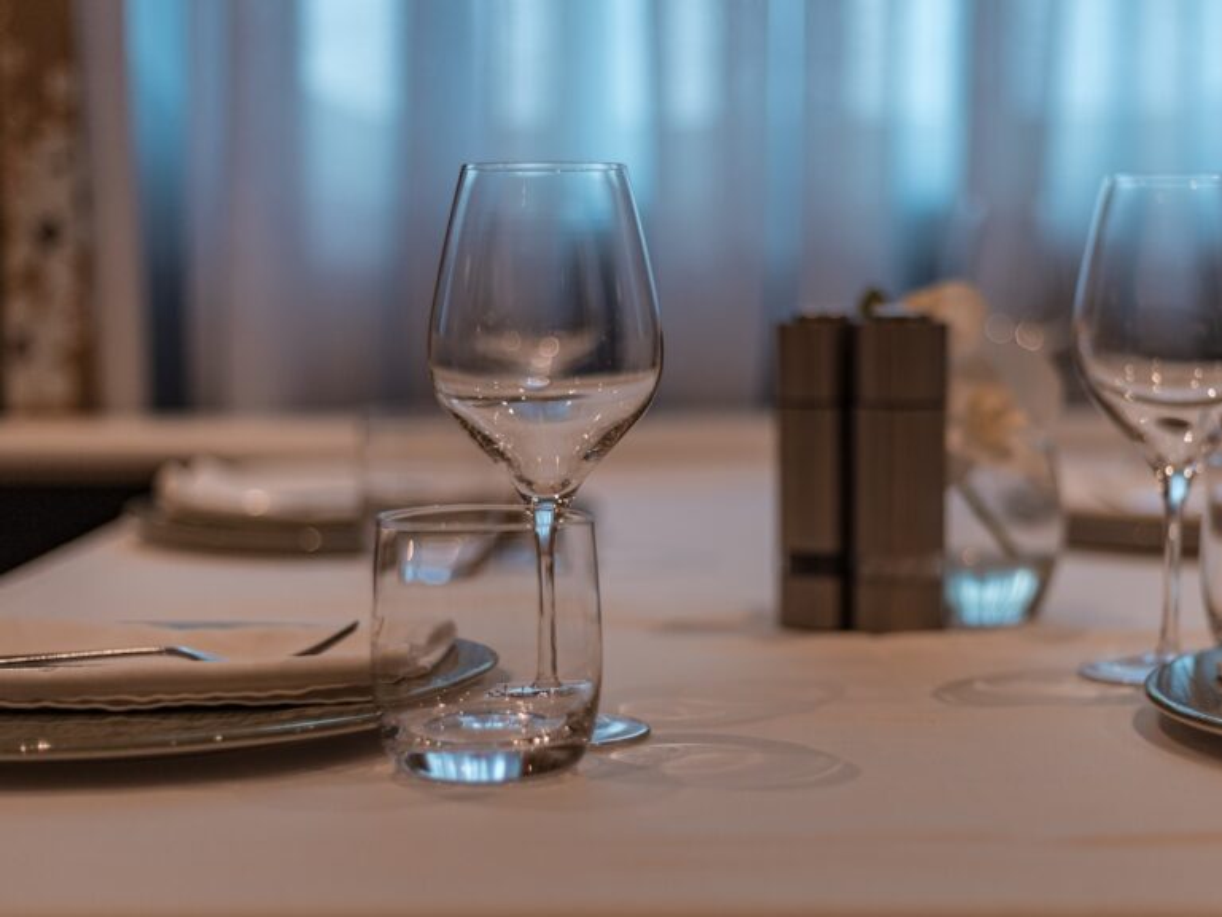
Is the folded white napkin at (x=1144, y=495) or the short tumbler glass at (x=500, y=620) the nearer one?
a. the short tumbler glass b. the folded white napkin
a
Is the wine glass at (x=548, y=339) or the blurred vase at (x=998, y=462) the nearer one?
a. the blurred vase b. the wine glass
b
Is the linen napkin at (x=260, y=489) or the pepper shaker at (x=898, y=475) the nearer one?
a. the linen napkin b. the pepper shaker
b
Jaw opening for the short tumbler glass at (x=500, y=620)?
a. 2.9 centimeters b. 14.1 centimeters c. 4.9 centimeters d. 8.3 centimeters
d
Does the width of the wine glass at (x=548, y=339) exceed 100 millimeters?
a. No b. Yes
a
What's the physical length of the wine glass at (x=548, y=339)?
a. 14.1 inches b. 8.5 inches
b
